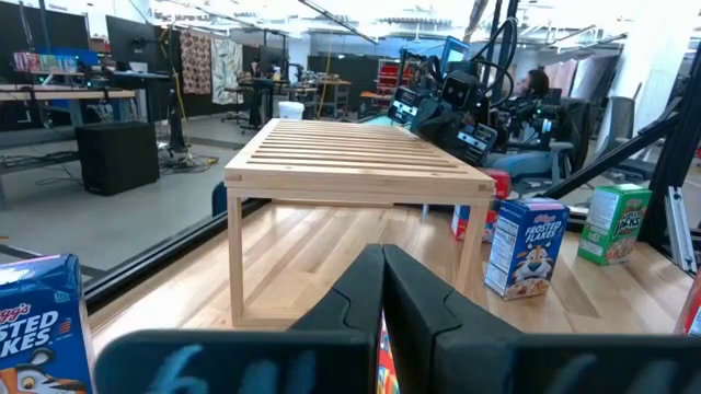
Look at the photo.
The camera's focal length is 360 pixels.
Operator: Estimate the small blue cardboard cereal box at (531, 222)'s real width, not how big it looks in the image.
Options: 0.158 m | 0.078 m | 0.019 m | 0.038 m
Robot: 0.078 m
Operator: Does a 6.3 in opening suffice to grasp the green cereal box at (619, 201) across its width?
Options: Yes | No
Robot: Yes
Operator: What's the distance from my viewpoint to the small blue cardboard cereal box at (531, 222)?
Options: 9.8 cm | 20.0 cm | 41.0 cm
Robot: 41.0 cm
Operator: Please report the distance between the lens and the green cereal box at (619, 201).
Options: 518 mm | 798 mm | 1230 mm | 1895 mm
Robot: 518 mm
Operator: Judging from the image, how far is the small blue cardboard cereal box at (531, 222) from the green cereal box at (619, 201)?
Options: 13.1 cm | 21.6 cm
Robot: 21.6 cm
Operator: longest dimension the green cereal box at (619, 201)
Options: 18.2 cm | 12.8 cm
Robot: 12.8 cm
